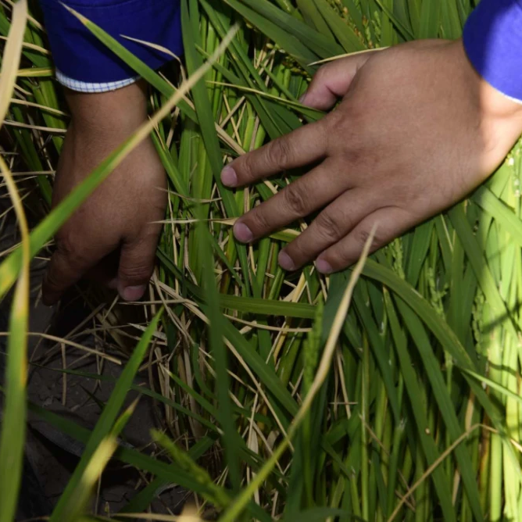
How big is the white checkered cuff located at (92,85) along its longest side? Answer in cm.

I'd say 7.3 cm.

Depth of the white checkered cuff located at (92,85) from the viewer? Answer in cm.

I'd estimate 92.0 cm.

